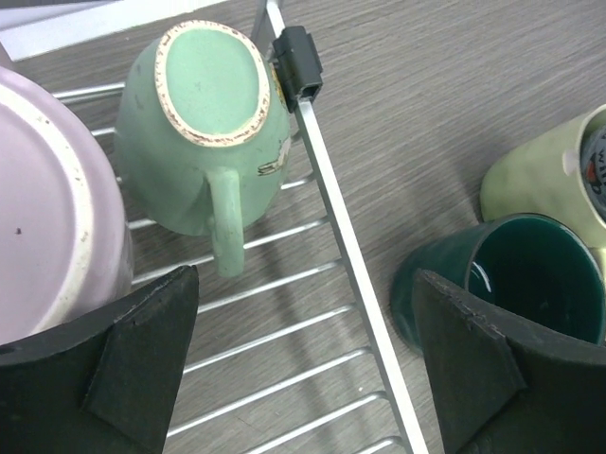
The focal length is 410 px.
### Estimate the camera-relative 3D coordinates of the mug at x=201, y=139. Units: centimeters. Axes: x right, y down, z forward.
(-3.9, -3.2, 14.4)

